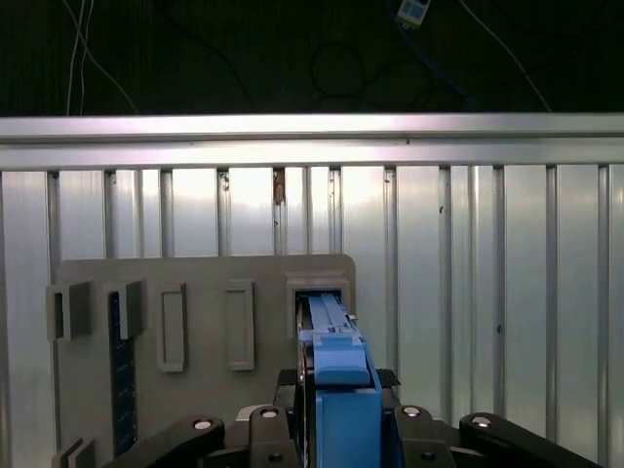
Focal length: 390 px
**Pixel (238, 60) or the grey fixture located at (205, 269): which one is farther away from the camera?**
pixel (238, 60)

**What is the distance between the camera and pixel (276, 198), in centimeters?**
approximately 28.3 centimeters

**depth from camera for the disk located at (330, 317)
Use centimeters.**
approximately 17.7 centimeters

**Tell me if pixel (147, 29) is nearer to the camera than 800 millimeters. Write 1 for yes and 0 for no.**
0

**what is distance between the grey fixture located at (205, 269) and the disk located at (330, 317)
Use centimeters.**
approximately 12.3 centimeters

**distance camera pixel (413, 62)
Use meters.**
approximately 1.117 meters

